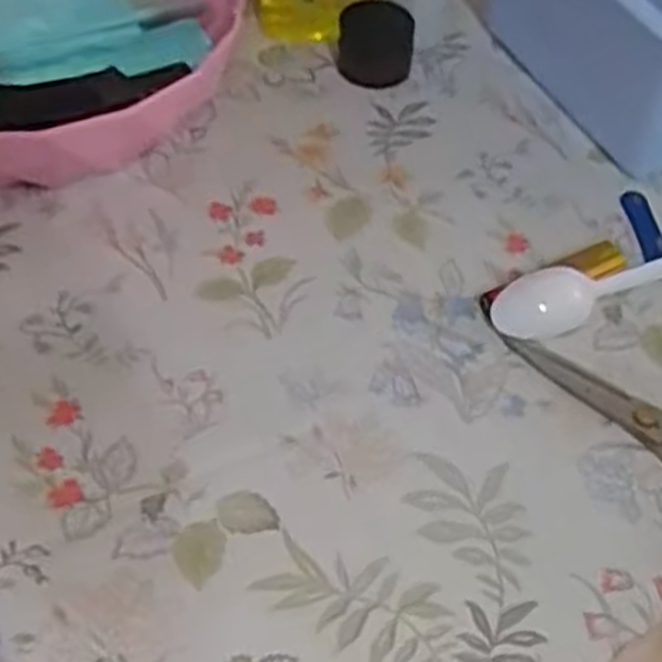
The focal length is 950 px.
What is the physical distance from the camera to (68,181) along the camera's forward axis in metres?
0.516

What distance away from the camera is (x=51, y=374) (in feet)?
1.446

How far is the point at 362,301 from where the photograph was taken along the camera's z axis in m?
0.471

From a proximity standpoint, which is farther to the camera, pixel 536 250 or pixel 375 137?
pixel 375 137

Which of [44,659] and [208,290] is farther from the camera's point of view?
[208,290]

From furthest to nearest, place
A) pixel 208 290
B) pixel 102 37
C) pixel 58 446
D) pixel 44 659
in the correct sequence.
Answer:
pixel 102 37
pixel 208 290
pixel 58 446
pixel 44 659

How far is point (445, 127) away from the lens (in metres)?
0.554

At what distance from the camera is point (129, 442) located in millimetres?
416

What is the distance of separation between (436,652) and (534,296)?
182mm

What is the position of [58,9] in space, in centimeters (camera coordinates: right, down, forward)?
(-14.8, -17.6, 54.5)

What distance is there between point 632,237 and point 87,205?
0.952ft

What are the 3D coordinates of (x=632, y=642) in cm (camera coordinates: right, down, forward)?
(11.9, 12.3, 36.1)

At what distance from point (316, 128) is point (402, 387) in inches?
7.35

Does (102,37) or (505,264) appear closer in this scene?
(505,264)

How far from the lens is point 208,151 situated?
1.768 ft

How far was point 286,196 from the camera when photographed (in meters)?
0.514

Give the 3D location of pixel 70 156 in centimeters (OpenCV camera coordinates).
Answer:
(-12.8, -8.6, 48.9)

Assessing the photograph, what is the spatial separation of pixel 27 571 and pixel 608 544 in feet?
0.775

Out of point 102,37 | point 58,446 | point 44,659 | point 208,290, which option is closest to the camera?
point 44,659

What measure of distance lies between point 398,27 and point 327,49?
0.147 feet

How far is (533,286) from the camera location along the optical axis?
0.459 metres

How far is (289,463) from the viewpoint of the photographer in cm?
41.1

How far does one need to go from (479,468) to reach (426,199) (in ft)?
0.549
